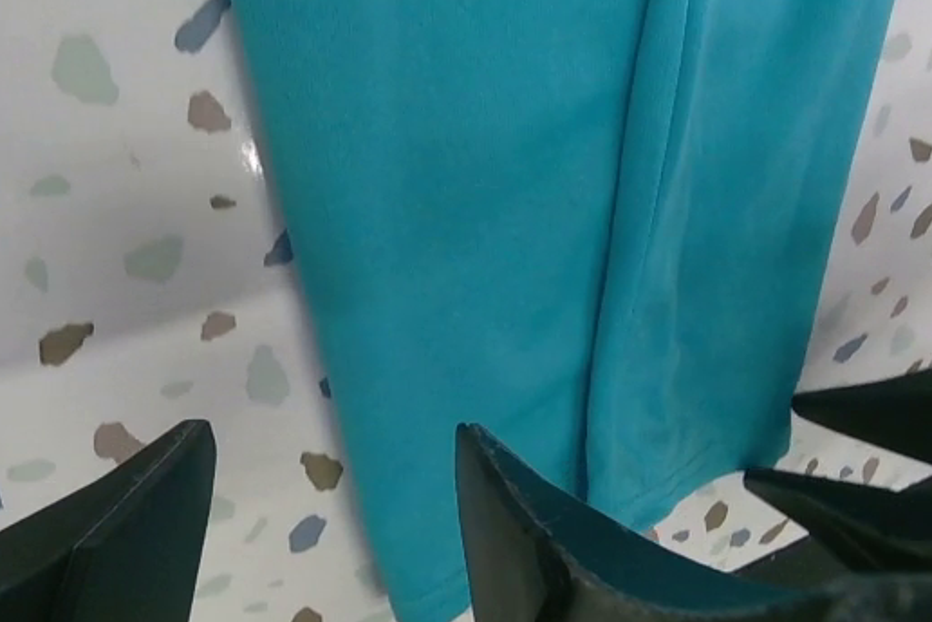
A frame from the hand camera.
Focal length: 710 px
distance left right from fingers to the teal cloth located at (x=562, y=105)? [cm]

Around 6.2 cm to the right.

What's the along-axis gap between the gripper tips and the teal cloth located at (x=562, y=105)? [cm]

The teal cloth located at (x=562, y=105): 9.3 cm.

